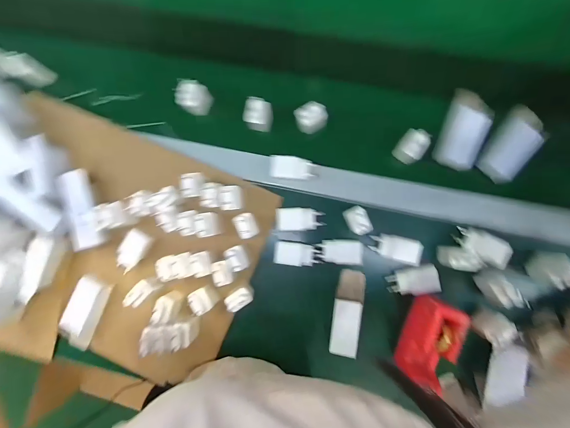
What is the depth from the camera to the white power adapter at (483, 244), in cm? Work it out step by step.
Edges: (457, 227), (513, 253)
Physical size across the view ≈ 10.3 cm
Size in the image = √((513 − 457)² + (253 − 227)²) = 62 px
Focal length ≈ 270 px
Depth = focal length × physical size / size in the image = 270 × 10.3 / 62 = 44.9 cm
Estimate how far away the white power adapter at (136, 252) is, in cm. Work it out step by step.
Edges: (148, 235), (124, 272)
Physical size across the view ≈ 8.0 cm
Size in the image = √((148 − 124)² + (272 − 235)²) = 44 px
Depth = focal length × physical size / size in the image = 270 × 8.0 / 44 = 49.1 cm
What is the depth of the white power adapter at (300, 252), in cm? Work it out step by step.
Edges: (274, 251), (321, 256)
Physical size across the view ≈ 8.3 cm
Size in the image = √((321 − 274)² + (256 − 251)²) = 47 px
Depth = focal length × physical size / size in the image = 270 × 8.3 / 47 = 47.7 cm
